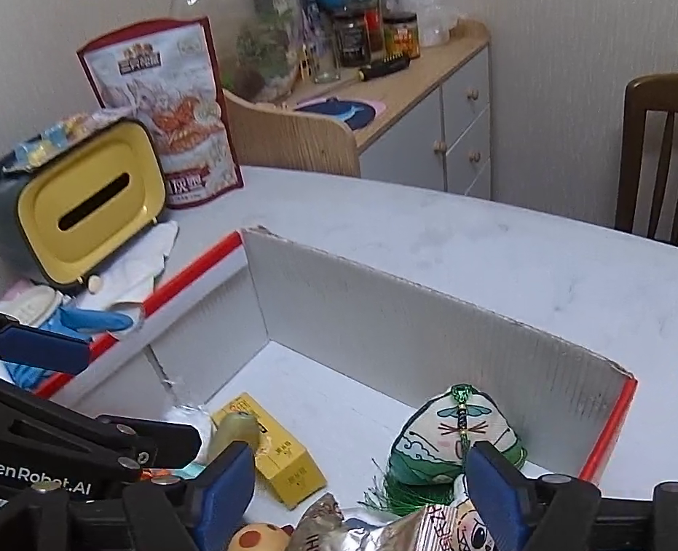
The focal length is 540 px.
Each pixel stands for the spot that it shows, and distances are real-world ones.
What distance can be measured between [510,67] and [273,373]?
0.923 m

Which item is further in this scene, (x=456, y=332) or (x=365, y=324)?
(x=365, y=324)

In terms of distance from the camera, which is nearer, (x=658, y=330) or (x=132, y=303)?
(x=658, y=330)

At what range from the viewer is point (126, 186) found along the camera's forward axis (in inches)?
22.16

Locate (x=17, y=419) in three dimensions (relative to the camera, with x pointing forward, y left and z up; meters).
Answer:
(0.134, 0.094, -0.039)

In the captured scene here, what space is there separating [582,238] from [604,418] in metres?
0.279

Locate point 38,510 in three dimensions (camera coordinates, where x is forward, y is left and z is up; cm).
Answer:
(7.4, 5.0, -3.7)

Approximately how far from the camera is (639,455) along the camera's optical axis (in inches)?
11.96

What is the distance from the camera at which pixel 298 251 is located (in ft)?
1.163

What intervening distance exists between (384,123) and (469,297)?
341 mm

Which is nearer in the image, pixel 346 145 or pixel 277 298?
pixel 277 298

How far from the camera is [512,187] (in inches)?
48.29

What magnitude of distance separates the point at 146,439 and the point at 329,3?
1.002 m

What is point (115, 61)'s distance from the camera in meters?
0.554

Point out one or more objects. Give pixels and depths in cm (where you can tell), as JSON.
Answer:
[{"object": "green tasselled pouch", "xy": [448, 434], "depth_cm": 28.4}, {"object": "small grinning plush", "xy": [473, 547]}, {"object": "yellow carton", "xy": [288, 464], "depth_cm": 30.8}]

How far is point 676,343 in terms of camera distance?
1.213 feet

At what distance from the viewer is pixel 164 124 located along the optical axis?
58.7 centimetres

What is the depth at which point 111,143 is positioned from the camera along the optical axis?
1.739 feet
